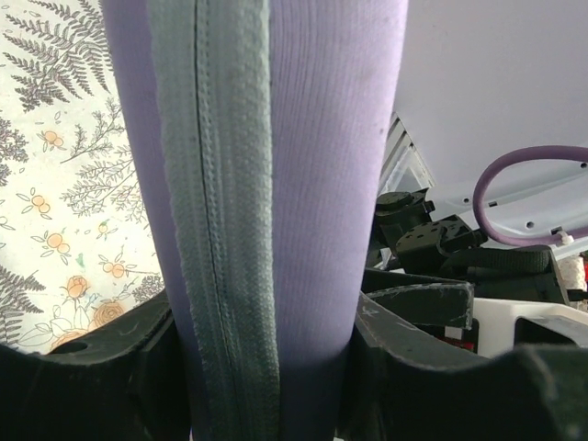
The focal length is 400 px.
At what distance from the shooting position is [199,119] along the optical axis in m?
0.061

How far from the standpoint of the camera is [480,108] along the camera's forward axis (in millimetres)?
715

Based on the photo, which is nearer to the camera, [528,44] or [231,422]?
[231,422]

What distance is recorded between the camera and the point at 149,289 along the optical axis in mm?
376

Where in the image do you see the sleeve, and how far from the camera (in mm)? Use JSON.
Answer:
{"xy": [320, 184], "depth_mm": 67}

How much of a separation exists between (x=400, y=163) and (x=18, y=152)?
0.624 metres

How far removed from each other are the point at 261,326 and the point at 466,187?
45.5 centimetres

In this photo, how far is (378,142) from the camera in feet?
0.227

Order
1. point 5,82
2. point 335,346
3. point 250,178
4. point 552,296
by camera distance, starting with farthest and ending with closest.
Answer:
point 5,82 > point 552,296 > point 335,346 > point 250,178

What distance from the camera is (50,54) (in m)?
0.353

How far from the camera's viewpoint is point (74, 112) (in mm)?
359

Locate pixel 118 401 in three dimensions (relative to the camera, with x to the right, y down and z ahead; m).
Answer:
(-0.026, 0.027, 0.057)

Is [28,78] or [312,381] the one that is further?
[28,78]

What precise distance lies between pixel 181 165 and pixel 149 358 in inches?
1.42

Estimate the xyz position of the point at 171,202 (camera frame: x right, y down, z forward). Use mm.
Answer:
(-21, -3, 68)

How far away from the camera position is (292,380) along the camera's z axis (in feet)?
0.272

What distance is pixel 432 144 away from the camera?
2.645 feet

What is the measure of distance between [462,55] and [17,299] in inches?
27.85
